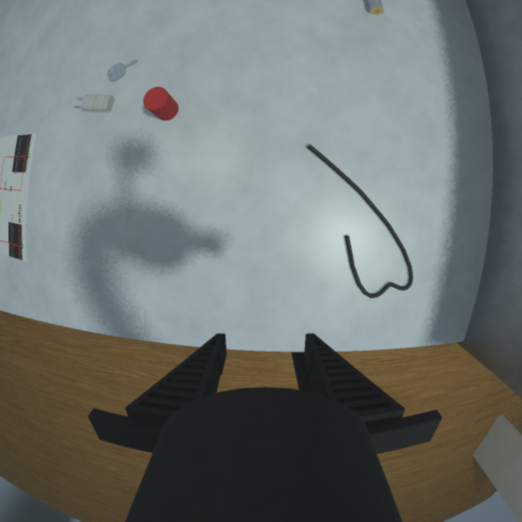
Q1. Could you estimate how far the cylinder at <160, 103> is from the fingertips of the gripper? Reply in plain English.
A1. Around 26.2 centimeters, I'd say.

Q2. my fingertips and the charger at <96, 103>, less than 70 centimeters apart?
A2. Yes

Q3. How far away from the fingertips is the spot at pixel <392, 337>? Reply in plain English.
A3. 29.1 centimeters from the fingertips.

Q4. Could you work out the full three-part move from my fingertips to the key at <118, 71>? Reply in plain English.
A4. Should be 20.0 centimeters left, 27.6 centimeters up and 17.5 centimeters forward.

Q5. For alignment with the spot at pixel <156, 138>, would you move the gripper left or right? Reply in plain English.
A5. I'd say left.

